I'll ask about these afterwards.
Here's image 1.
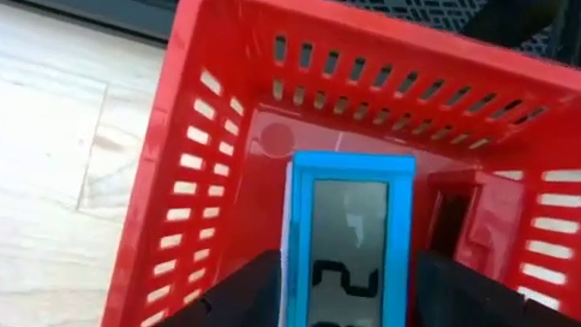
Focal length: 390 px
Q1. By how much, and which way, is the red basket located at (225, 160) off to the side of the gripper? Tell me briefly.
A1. Best guess: 0.039 metres left.

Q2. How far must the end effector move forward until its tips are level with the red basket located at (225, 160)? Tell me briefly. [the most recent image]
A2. 0.030 metres.

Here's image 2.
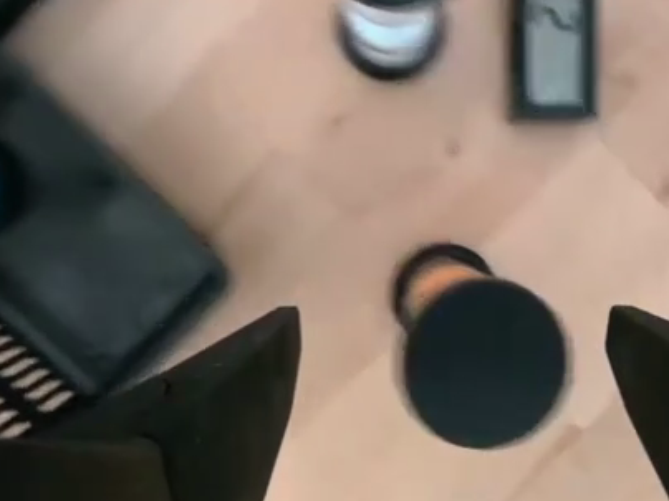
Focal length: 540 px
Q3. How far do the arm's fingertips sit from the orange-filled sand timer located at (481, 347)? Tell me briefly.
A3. About 0.032 metres.

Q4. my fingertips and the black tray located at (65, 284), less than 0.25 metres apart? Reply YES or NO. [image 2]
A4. YES

